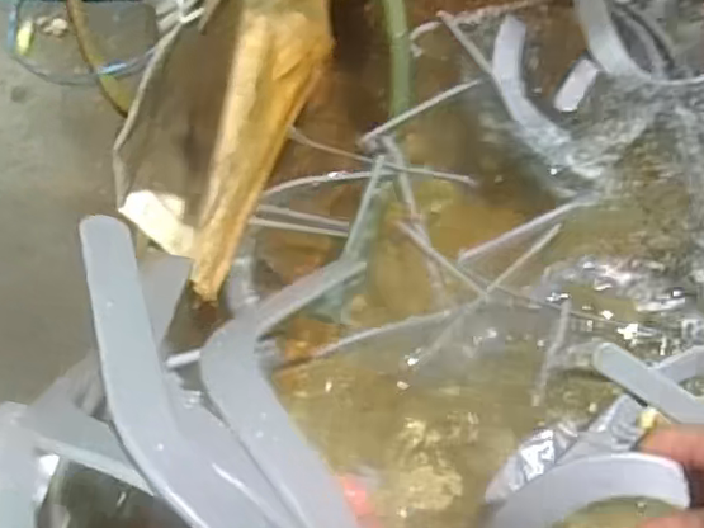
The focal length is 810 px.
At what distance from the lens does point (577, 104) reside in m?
0.719

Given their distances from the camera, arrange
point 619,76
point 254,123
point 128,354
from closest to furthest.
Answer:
point 128,354 < point 254,123 < point 619,76

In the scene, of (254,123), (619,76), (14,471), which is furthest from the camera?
(619,76)

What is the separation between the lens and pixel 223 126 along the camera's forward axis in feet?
2.064

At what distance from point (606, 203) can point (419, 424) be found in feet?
0.801

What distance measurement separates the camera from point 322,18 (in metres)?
0.726

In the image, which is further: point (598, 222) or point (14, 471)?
point (598, 222)

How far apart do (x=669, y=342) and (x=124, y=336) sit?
0.463 metres

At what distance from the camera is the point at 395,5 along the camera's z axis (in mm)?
758

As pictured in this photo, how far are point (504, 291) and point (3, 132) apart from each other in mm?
644

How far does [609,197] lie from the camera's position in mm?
684

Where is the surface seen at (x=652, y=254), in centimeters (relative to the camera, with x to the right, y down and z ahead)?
(24.5, -0.8, 65.7)

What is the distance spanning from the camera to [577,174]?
0.702 meters

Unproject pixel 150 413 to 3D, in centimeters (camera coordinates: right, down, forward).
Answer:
(-7.1, 5.3, 28.8)

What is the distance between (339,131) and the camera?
0.836 metres

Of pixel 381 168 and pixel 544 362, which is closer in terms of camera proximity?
pixel 544 362

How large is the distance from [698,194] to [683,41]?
16.3cm

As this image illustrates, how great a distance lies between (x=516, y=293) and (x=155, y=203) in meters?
0.286

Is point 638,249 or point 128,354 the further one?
point 638,249

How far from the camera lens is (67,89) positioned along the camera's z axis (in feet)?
3.272

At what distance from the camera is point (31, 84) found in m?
0.988

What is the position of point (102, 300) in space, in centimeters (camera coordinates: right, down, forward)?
(-9.7, 1.4, 31.6)

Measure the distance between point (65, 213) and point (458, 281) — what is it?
1.628ft
